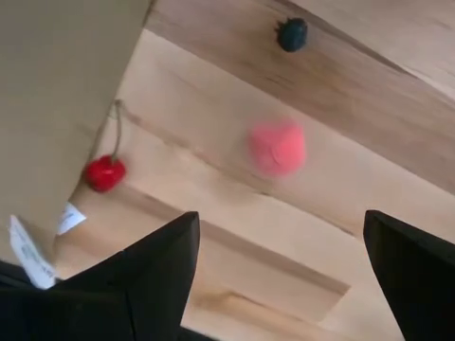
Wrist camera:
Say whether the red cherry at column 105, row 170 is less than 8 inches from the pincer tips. yes
